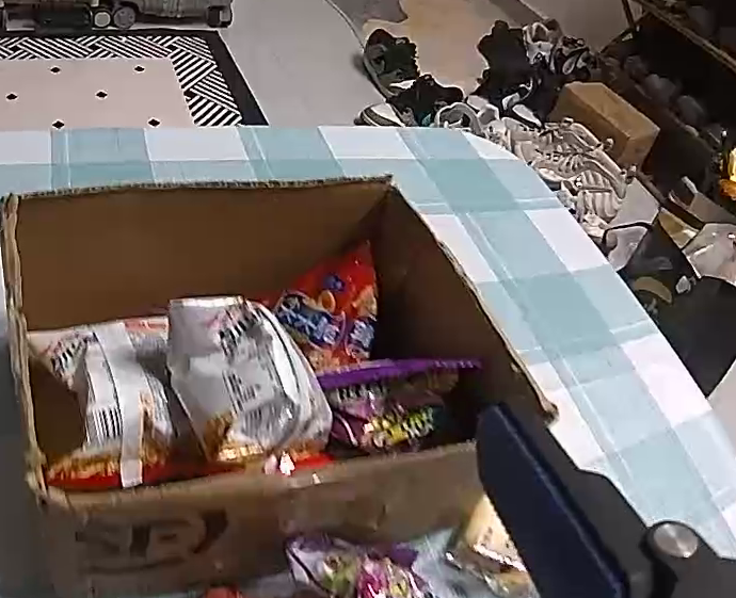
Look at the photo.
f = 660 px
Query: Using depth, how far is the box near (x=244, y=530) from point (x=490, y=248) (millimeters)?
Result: I get 404 mm.
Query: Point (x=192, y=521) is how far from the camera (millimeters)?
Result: Point (x=192, y=521) sits about 235 mm away.
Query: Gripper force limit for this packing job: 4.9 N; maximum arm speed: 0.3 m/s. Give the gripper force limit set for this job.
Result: 4.9 N
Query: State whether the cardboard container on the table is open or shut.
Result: Open
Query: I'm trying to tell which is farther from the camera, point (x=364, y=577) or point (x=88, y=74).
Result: I think point (x=88, y=74).
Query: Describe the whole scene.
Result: An open cardboard box holding several snack packets sits on a table with a white and light teal checked cover, and a few more packets lie in front of it. Part of a dark gripper shows at the lower right. Beyond the table, many shoes are gathered on the floor, and a patterned rug lies at the upper left.
